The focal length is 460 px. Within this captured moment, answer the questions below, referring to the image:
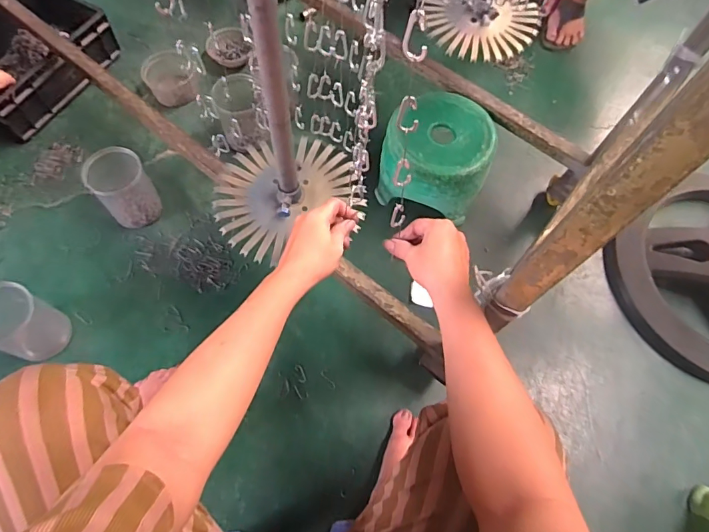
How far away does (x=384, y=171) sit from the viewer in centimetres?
95.9

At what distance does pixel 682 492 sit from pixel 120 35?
5.332ft

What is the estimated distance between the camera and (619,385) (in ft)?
2.84

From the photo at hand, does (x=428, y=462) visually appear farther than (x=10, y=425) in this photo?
Yes

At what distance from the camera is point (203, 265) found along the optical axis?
0.92 m

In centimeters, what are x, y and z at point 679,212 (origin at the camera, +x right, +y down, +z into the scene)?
(77.3, -12.8, 108.8)

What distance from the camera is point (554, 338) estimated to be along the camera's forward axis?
0.90 meters

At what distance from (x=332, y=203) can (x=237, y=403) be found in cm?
23.9

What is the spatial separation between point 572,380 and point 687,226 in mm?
498

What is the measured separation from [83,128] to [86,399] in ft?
2.68

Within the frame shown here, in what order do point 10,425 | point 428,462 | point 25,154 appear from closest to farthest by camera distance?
point 10,425 → point 428,462 → point 25,154

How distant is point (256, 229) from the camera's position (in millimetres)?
632

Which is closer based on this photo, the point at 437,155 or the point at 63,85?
the point at 437,155

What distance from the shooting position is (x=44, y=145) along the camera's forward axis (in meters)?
1.02

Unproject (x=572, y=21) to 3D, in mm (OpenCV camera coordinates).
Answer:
(583, -654, 1222)

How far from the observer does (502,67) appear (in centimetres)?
117.1

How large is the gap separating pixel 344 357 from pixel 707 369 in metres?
0.72

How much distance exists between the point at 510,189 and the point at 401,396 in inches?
22.55

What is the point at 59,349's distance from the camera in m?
0.84

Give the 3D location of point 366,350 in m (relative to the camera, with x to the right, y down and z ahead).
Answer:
(0.022, 0.157, 0.849)

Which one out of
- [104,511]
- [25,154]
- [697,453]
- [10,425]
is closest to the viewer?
[104,511]

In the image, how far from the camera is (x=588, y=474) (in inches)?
31.71

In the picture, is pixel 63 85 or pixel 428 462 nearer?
pixel 428 462
